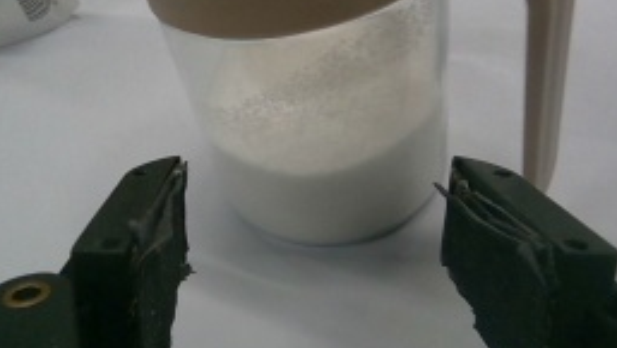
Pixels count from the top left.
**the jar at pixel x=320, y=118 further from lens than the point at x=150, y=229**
yep

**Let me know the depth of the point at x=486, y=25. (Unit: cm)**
24.1

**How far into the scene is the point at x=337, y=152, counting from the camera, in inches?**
5.5

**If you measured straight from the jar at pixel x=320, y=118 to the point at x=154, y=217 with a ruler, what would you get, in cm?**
6.2

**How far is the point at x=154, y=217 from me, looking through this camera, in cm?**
8.0

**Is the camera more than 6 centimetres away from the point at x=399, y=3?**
yep

